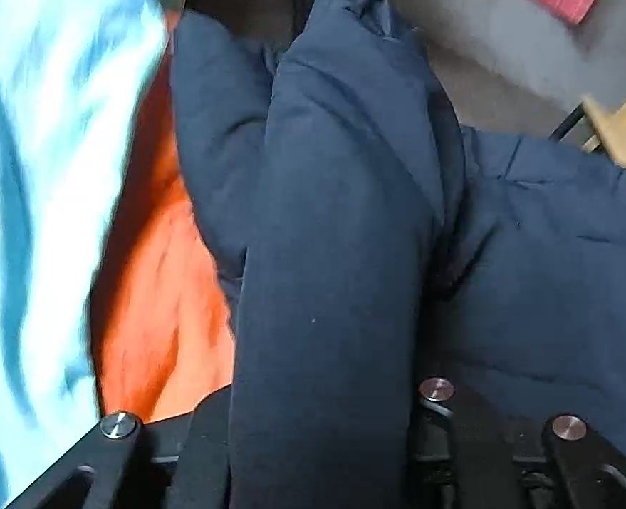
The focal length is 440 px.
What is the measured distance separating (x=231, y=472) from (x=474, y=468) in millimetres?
40

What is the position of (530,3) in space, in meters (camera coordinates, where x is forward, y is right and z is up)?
(1.493, 0.941, 1.062)

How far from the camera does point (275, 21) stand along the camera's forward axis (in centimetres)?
125.9

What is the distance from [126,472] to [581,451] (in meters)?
0.077

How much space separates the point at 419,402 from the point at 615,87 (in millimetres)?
2504

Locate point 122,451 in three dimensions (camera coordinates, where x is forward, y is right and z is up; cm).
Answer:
(6.6, -3.3, -3.5)

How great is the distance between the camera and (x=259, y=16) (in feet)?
4.062

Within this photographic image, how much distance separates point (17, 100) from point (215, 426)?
22.0 cm

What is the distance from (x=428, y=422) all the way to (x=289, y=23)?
4.700 feet

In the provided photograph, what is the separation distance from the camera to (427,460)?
0.073 m

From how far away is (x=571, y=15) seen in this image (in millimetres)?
1450

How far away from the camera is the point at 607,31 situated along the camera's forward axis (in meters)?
1.551

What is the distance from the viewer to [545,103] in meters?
1.918

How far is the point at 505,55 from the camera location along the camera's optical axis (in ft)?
5.675

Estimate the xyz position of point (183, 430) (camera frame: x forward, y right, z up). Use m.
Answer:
(0.078, -0.025, -0.035)

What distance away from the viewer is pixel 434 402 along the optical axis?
0.082 meters

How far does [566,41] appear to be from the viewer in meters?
1.633
